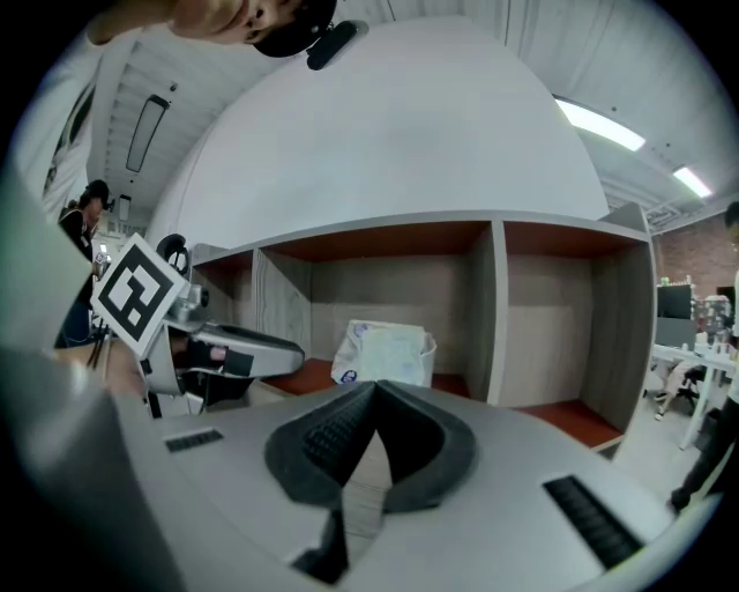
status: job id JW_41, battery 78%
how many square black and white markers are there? just one
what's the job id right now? JW_41
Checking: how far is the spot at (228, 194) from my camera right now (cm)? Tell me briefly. The depth is 48 centimeters.
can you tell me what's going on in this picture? a fisheye view from a gripper facing a wooden shelf unit with a white bag in it, with another gripper on the left and a few people around the room.
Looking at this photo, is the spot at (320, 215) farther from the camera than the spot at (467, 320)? yes
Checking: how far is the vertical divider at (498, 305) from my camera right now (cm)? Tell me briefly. The camera is 13 centimeters from the vertical divider at (498, 305).
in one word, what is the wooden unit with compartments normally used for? storage
